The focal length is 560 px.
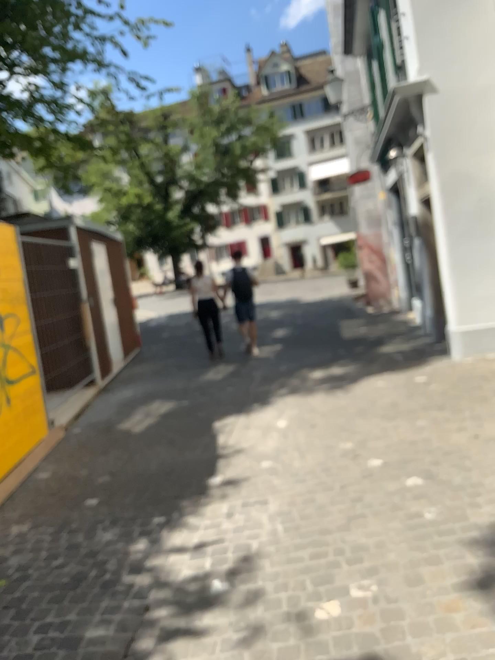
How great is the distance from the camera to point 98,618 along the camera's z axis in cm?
254

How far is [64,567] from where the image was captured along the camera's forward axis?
303 cm

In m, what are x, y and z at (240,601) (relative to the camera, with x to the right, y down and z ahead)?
(-0.04, 1.20, 2.45)

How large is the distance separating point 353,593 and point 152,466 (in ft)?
8.08

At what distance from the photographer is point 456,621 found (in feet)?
6.61

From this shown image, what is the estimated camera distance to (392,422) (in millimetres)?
4332

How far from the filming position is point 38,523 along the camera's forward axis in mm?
3621

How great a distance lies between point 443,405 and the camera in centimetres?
449

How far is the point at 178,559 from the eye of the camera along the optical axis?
2924 millimetres

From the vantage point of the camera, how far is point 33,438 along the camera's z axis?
4.96m

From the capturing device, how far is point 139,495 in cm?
390

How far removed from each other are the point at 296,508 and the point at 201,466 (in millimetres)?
1246

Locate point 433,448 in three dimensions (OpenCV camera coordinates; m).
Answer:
(1.21, 0.79, 3.63)

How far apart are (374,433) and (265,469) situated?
87cm

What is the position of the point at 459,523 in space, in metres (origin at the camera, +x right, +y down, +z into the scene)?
(1.00, 0.93, 2.66)

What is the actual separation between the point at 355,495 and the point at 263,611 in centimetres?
106
